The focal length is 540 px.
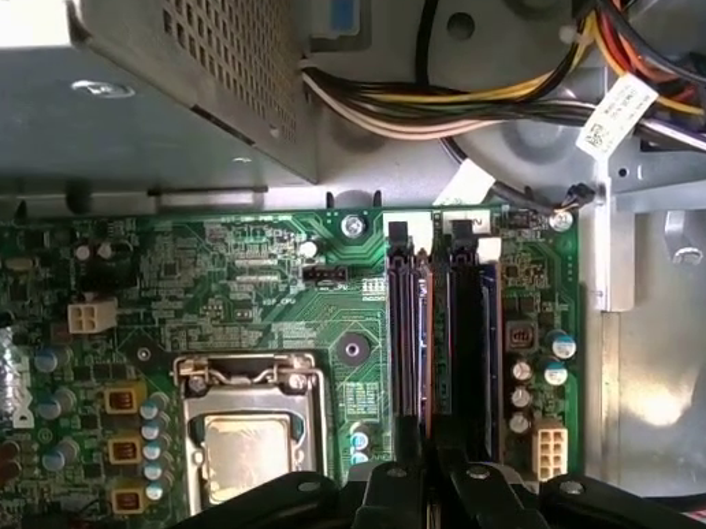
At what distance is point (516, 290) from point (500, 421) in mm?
46

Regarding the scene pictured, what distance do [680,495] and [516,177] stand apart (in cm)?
14.2

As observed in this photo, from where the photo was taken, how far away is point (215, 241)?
7.63 inches

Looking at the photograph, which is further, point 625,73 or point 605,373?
point 605,373

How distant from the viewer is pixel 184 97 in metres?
0.071

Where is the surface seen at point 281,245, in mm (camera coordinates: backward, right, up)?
(-193, -25, 7)

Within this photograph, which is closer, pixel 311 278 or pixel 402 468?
pixel 402 468

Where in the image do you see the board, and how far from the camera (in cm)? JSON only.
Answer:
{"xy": [260, 293], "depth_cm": 19.4}

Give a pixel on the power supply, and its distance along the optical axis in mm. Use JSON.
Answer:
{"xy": [149, 58], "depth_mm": 60}

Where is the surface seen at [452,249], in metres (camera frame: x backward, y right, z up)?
(-0.168, 0.031, 0.005)

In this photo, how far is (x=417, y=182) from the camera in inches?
7.70

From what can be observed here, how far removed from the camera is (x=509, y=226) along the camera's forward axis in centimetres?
18.4

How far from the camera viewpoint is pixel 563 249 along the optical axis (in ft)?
0.612

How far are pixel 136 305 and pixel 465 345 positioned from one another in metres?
0.117

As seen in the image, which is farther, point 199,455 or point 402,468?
point 199,455

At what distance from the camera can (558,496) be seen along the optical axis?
4.00 inches

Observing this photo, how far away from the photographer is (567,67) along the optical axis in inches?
6.75

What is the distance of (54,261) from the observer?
19.8 cm

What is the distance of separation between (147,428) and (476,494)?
5.11 inches
